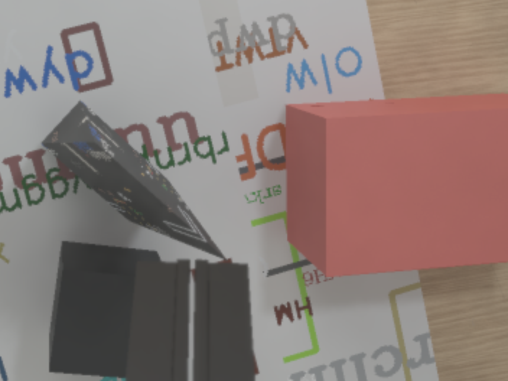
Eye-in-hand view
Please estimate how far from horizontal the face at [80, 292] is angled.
0°
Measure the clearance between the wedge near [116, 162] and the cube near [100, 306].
14 millimetres
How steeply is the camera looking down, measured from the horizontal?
72°
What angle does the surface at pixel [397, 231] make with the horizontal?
0°
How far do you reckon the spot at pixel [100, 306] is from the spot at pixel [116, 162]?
123 millimetres
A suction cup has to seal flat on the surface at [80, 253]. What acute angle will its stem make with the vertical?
90°
